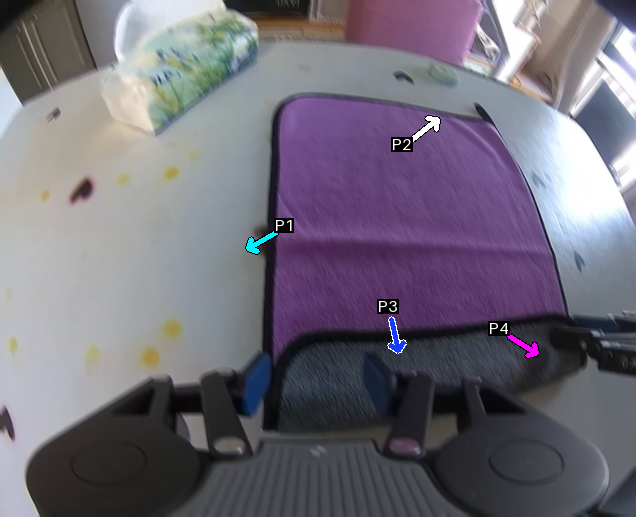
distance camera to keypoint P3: 7.2 inches
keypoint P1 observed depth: 8.2 inches
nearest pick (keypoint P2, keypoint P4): Keypoint P4
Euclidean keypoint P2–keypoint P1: 10.3 inches
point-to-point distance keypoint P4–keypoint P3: 5.2 inches
